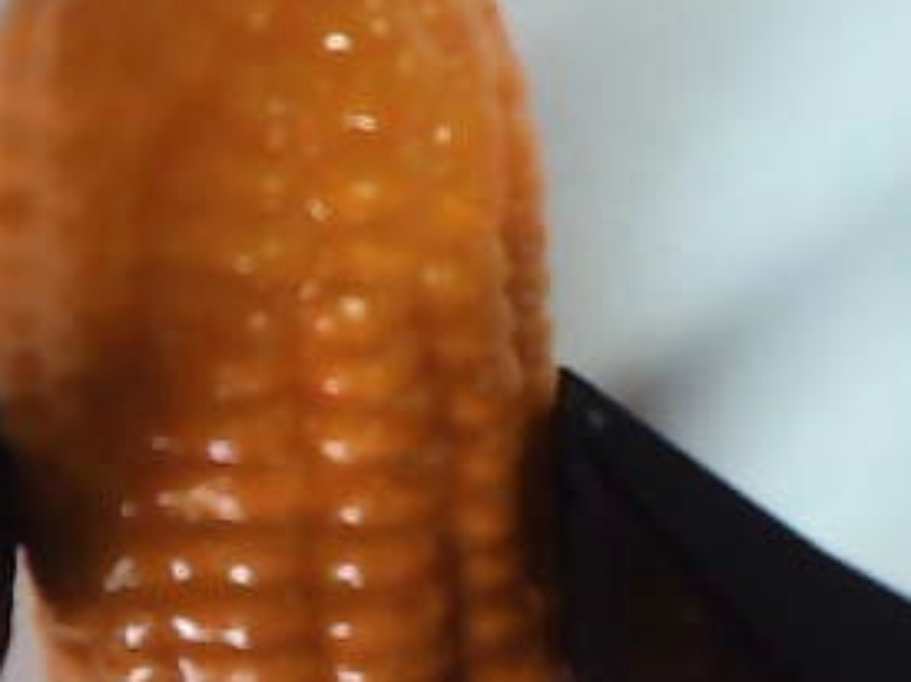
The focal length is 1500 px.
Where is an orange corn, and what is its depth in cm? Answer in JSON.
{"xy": [253, 236], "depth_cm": 10.8}
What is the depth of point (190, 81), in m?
0.109
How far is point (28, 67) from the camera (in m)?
0.115
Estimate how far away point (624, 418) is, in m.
0.119
